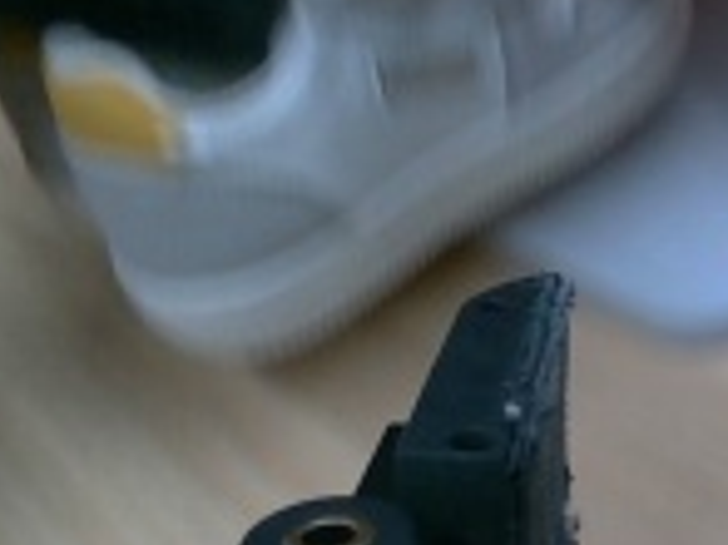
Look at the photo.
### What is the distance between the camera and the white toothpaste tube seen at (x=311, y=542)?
not in frame

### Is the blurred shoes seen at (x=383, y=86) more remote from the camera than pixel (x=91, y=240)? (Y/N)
N

